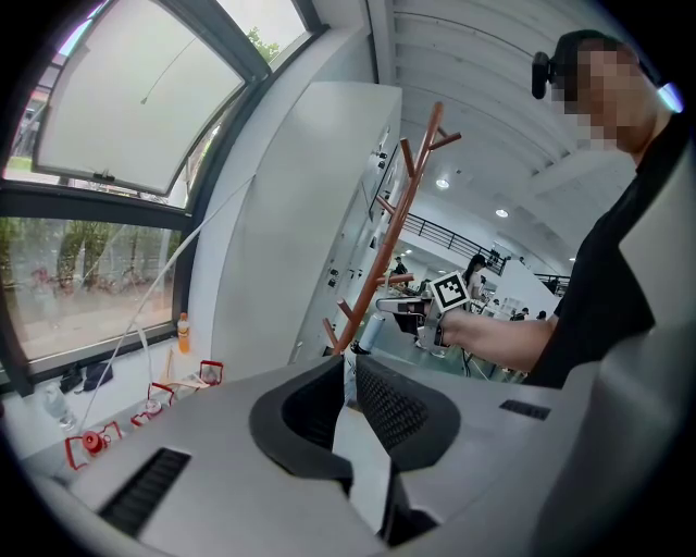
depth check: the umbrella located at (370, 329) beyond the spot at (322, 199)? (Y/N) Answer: N
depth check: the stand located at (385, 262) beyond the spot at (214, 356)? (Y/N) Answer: N
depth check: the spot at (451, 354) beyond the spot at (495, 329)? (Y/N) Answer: Y
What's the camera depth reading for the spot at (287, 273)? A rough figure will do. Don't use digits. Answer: fifty-three centimetres
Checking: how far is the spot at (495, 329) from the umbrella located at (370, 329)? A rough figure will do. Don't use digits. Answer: twenty-seven centimetres
